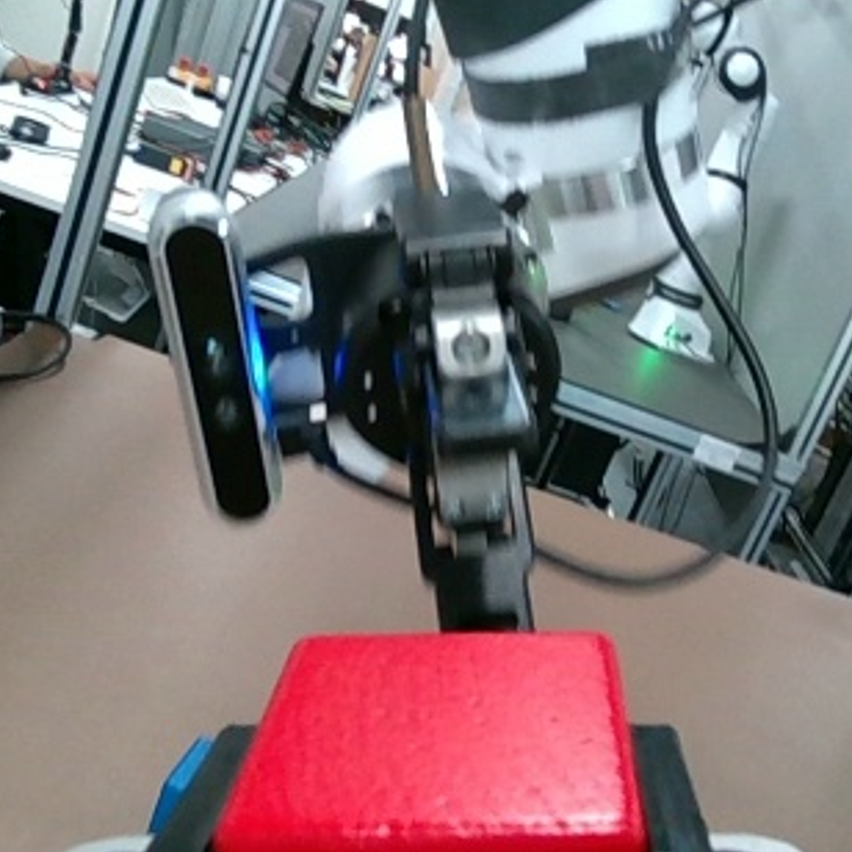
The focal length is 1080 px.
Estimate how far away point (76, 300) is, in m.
1.253
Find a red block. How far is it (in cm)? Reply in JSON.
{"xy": [438, 822], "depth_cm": 12.3}
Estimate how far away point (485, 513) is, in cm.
33.0
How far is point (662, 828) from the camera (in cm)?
12.9
